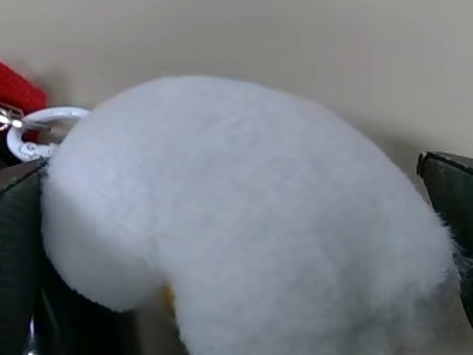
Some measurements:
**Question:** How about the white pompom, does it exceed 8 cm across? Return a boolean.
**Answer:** false

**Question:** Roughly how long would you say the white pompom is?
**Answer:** 6.3 cm

